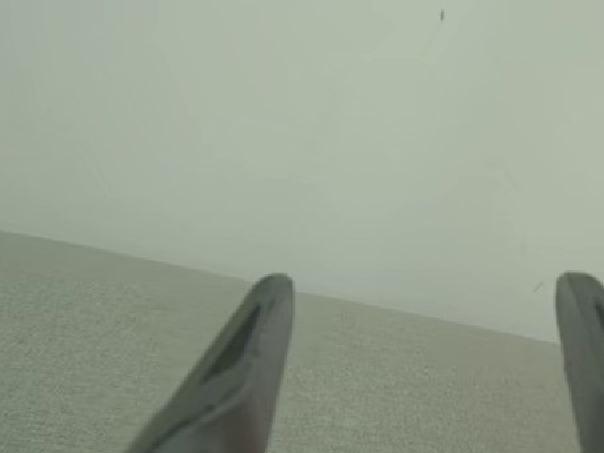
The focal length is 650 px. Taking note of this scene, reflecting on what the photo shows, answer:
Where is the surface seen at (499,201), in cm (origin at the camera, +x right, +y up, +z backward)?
(20.9, 2.7, -66.1)

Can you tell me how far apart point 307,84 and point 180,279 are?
0.795ft

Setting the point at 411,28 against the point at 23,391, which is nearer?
the point at 23,391

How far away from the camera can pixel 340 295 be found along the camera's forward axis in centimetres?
70.4

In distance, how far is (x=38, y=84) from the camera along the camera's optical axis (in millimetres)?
669

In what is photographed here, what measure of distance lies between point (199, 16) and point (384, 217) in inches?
10.27

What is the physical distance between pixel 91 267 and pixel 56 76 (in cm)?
24.3

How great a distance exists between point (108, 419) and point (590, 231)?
53.0cm

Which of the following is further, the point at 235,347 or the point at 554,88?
the point at 554,88

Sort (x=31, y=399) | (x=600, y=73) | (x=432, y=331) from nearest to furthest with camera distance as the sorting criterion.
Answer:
(x=31, y=399), (x=432, y=331), (x=600, y=73)

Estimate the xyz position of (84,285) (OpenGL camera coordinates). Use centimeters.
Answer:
(-14.7, -4.2, -47.4)

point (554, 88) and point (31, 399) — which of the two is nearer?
point (31, 399)

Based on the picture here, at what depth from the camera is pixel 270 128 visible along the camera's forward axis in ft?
2.168

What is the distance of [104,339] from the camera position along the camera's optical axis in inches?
15.99

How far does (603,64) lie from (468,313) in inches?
11.70

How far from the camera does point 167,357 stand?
0.399 m

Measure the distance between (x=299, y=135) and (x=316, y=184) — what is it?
5.2 centimetres

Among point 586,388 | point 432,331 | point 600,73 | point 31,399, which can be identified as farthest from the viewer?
point 600,73

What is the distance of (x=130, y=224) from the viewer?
70.0cm

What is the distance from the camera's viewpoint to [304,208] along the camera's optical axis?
680mm

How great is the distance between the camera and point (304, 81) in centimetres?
64.6

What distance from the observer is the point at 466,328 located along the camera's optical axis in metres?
0.528

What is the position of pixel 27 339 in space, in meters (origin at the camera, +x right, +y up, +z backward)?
(-0.155, -0.066, -0.395)
